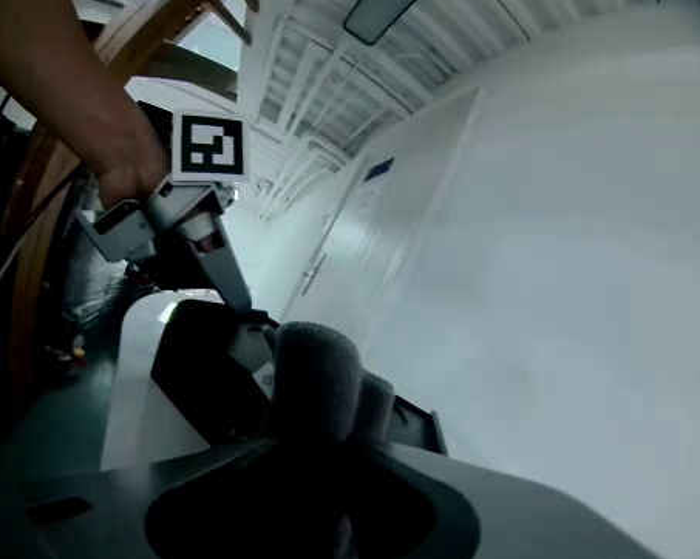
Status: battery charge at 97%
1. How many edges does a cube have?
Twelve edges
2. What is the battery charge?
97%
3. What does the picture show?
A wide-angle, tilted view of a white room with a door, where a person's arm is next to a gripper-like device with a square black-and-white marker, above a dark open object.
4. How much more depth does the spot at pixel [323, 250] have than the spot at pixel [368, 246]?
~56.5 cm
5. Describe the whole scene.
The view is tilted and distorted by a wide lens, with dark gripper parts and grey padded fingers in the foreground. On the left, a bare arm is beside a grey device with a square black-and-white marker, near a black object on a white rounded surface. Behind them are a white wall, a white door with a handle, and a white ribbed ceiling.
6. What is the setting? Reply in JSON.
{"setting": "indoor room", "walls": "white", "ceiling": "white, ribbed", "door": "white"}
